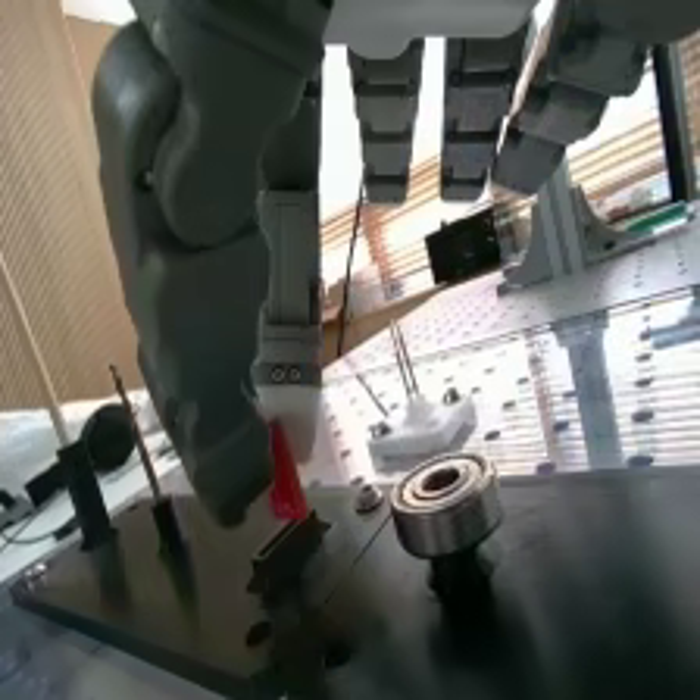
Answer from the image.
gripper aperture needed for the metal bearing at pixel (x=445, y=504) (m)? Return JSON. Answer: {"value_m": 0.022}
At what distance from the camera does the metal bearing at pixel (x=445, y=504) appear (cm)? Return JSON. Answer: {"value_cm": 8.6}
